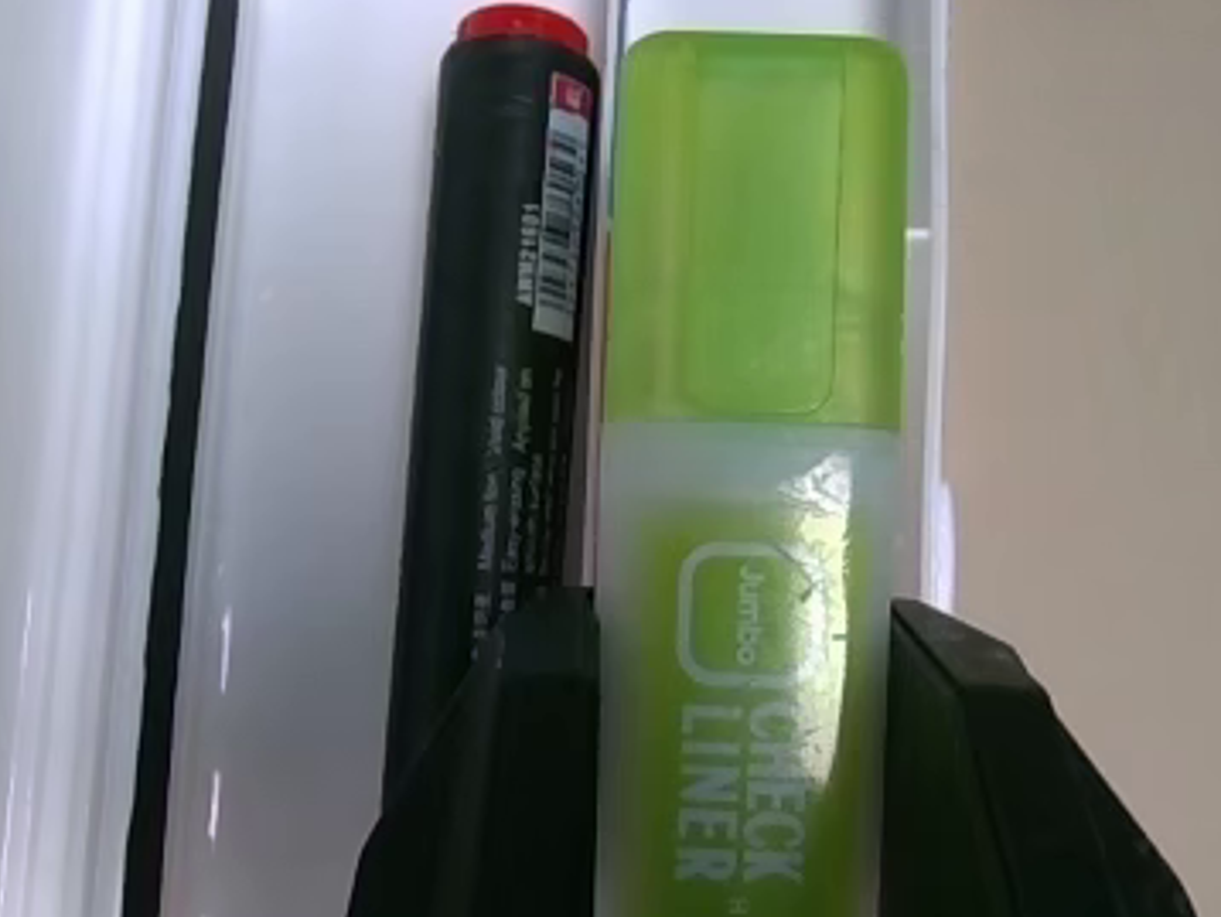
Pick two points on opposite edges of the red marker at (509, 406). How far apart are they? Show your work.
Real size ≈ 1.8 cm
Edge pixels: (412, 399), (575, 412)
Apparent size = √((575 - 412)² + (412 - 399)²) = 164 px
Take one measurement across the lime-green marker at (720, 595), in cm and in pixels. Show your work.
Real size ≈ 2.3 cm
Edge pixels: (598, 589), (884, 604)
Apparent size = √((884 - 598)² + (604 - 589)²) = 286 px
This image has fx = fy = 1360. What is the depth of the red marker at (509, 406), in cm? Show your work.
Distance from the camera = focal length × real size / apparent size = 1360 × 1.8 / 164 = 14.9 cm
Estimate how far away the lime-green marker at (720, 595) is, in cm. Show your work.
Distance from the camera = focal length × real size / apparent size = 1360 × 2.3 / 286 = 10.9 cm
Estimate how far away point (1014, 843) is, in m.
0.085
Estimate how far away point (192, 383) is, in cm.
15.6
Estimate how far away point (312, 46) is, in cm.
16.1
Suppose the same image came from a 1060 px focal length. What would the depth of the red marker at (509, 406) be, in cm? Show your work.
Distance from the camera = focal length × real size / apparent size = 1060 × 1.8 / 164 = 11.6 cm
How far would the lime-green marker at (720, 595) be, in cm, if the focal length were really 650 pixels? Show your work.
Distance from the camera = focal length × real size / apparent size = 650 × 2.3 / 286 = 5.2 cm
